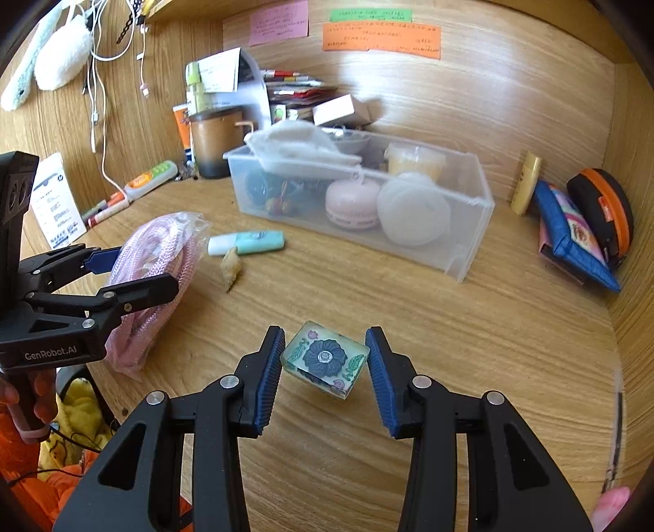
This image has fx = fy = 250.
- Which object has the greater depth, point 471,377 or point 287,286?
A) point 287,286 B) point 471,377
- A
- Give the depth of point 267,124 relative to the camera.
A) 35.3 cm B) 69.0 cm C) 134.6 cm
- A
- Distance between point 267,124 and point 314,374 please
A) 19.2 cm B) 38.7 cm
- B
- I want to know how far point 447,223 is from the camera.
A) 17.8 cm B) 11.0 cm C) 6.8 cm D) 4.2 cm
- A
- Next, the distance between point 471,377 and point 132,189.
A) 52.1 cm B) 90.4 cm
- A
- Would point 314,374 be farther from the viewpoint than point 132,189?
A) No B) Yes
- A
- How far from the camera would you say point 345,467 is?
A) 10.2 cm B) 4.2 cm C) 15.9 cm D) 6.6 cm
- A
